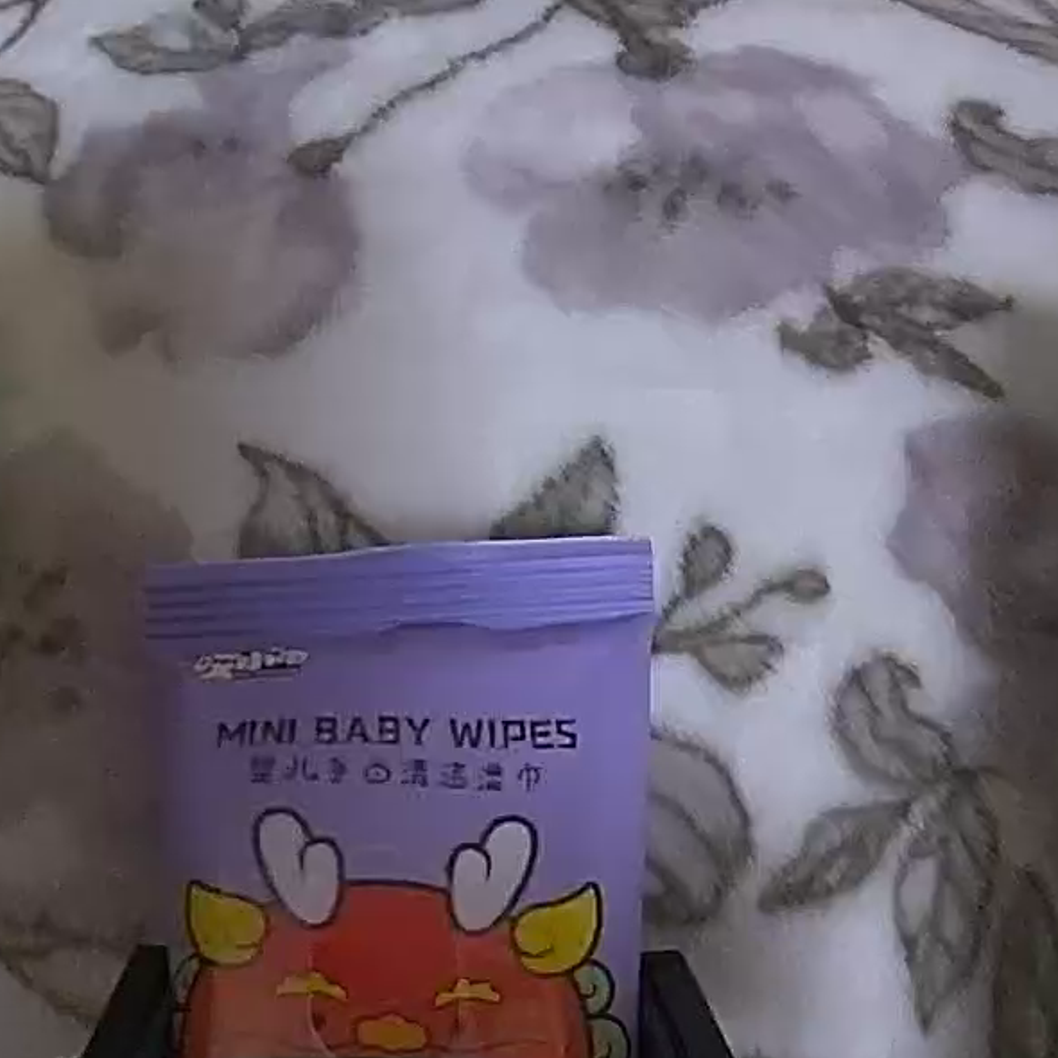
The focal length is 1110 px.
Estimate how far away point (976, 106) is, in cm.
14.5
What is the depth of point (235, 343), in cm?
15.7
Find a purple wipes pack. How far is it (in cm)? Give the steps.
Position in the image: (409, 745)
Endpoints: (182, 998), (636, 989)
Size in the image = sqrt((636 - 182)**2 + (998 - 989)**2) = 454 px
True size ~ 4.6 cm
Depth = focal length * true size / size in the image = 1110 * 4.6 / 454 = 11.2 cm
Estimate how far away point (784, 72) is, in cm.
15.3
